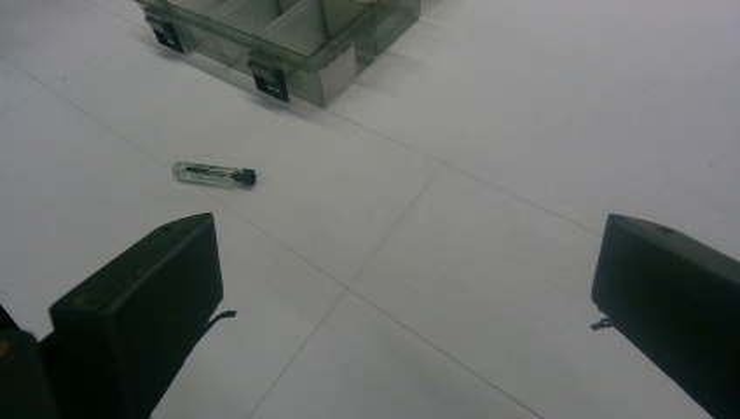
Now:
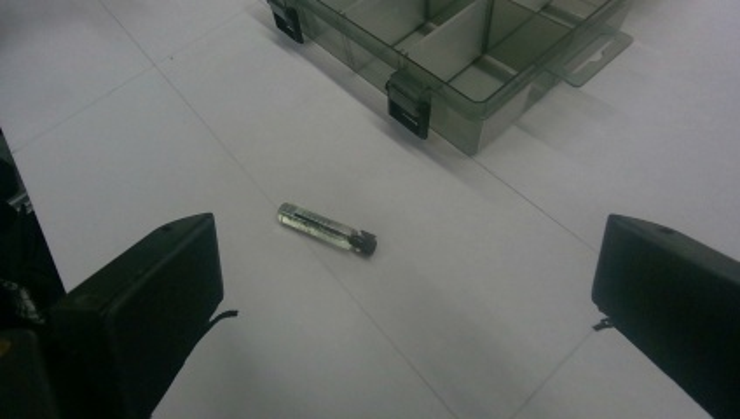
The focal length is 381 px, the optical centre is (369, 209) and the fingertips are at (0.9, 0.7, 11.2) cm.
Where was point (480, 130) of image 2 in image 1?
[320, 80]
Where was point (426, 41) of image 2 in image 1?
[273, 25]
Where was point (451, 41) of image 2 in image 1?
[295, 27]
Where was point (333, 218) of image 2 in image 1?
[217, 164]
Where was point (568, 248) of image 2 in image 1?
[398, 153]
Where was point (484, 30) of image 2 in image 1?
[322, 20]
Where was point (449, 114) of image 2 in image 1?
[298, 75]
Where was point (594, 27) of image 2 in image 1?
[388, 5]
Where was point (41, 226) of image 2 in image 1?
out of view
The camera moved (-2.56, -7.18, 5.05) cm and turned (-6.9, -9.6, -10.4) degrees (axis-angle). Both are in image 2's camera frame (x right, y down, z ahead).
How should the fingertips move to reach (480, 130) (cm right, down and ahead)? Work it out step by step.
In image 1: (320, 80)
Lens distortion: small
Without the rotation = (320, 80) rotated by (6.9, 9.6, 10.4) degrees = (413, 26)
Parallax in y = 26 - 130 = -104 px
Pixels from centre = 26 - 209 = -183 px
Depth = (focal length × move down - pixels from centre × move ahead) / parallax = (381 × (-7.18) - (-183) × 5.05) / (-104) = (-2735.58 - (-924.15)) / (-104) = -1811.43 / (-104) = 17.4 cm
Right of the camera = (x - centre x) × depth / focal length = (480 - 369) × 17.4 / 381 = 5.1 cm
Down from the camera = (y - centre y) × depth / focal length = (130 - 209) × 17.4 / 381 = -3.6 cm
Offset = (right, down, depth) - fingertips = (5.1, -3.6, 17.4) - (0.9, 0.7, 11.2) = (4.2, -4.3, 6.2) cm
Is that point where the fingertips would close? no
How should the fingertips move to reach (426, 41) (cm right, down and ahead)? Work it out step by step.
In image 1: (273, 25)
Lens distortion: small
Without the rotation = (273, 25) rotated by (6.9, 9.6, 10.4) degrees = (374, -40)
Parallax in y = -40 - 41 = -81 px
Pixels from centre = -40 - 209 = -249 px
Depth = (focal length × move down - pixels from centre × move ahead) / parallax = (381 × (-7.18) - (-249) × 5.05) / (-81) = (-2735.58 - (-1257.45)) / (-81) = -1478.13 / (-81) = 18.2 cm
Right of the camera = (x - centre x) × depth / focal length = (426 - 369) × 18.2 / 381 = 2.7 cm
Down from the camera = (y - centre y) × depth / focal length = (41 - 209) × 18.2 / 381 = -8.0 cm
Offset = (right, down, depth) - fingertips = (2.7, -8.0, 18.2) - (0.9, 0.7, 11.2) = (1.8, -8.7, 7.0) cm
Is that point where the fingertips would close? no
